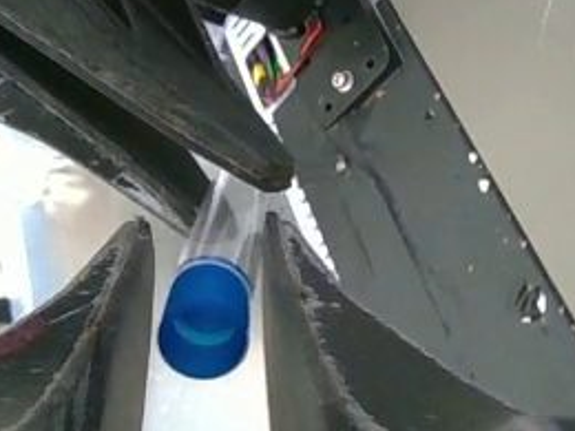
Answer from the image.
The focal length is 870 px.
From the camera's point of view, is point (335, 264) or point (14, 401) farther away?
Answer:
point (335, 264)
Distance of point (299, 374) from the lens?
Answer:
94 millimeters
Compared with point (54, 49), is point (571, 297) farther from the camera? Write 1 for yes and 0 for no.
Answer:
1
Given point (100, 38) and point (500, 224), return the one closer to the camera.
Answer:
point (100, 38)
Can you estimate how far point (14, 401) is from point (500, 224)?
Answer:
397 millimeters
